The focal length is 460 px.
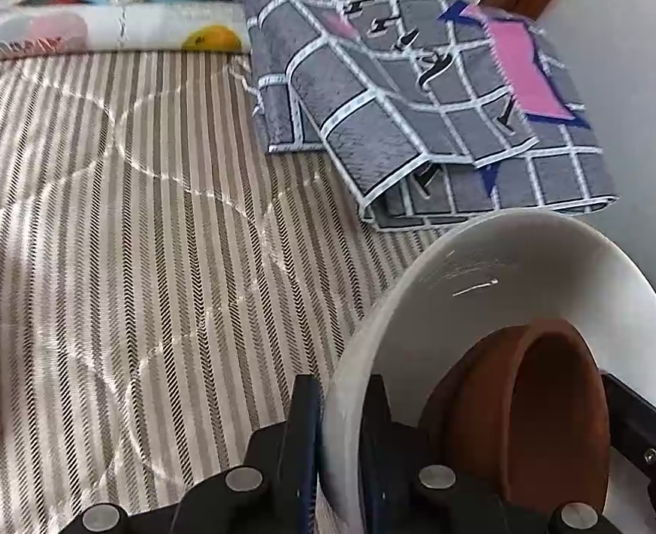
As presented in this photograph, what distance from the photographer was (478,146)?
0.277m

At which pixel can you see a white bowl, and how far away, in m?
(532,268), 0.131 m

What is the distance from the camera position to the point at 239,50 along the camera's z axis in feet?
0.929

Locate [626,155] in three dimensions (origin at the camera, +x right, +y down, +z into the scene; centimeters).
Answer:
(32.0, -12.1, 41.1)

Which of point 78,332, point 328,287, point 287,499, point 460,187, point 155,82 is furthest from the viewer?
point 460,187

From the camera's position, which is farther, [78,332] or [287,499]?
[78,332]

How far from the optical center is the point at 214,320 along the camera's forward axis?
0.665ft

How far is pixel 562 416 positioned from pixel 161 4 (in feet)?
1.017

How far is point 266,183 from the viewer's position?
249 millimetres

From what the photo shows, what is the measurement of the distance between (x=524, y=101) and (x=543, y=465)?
0.272 meters

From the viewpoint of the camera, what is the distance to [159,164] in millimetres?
232

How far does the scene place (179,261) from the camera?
0.211 meters

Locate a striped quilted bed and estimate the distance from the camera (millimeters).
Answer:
(81, 215), 202 millimeters

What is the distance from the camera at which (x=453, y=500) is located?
0.070 metres

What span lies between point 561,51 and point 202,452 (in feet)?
1.838

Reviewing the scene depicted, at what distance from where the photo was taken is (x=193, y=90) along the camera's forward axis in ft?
0.864

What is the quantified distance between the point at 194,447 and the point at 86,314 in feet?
0.243

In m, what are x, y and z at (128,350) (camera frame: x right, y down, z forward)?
(-0.085, 0.035, 0.182)

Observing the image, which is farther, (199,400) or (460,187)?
(460,187)
